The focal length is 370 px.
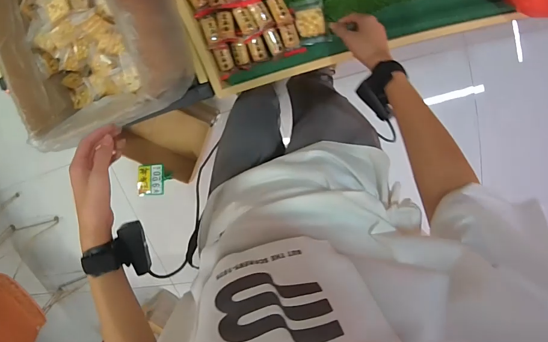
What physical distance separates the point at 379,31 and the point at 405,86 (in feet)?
0.408

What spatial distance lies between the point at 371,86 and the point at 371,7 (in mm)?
211

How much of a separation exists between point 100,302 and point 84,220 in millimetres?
109

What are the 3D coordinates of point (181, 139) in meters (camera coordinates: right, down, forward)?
(-0.377, -0.128, 1.473)

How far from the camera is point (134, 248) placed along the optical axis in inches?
17.41

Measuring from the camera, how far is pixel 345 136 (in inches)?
21.74

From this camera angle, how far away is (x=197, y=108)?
1.422 m

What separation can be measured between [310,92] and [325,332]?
0.818m

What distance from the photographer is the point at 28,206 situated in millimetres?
1834

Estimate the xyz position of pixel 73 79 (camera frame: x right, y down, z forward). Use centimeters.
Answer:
(-42.7, -20.3, 70.0)

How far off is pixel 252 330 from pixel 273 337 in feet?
0.066

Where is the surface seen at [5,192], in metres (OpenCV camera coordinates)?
(-1.590, 0.129, 1.781)

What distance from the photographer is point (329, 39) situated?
0.670m

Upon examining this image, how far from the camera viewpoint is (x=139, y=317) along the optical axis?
1.400 feet

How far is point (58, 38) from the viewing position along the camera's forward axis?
2.077 ft

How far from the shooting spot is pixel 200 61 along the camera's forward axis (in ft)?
2.240

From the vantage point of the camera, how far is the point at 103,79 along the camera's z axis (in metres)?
0.694

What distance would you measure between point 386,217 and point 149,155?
1.343m
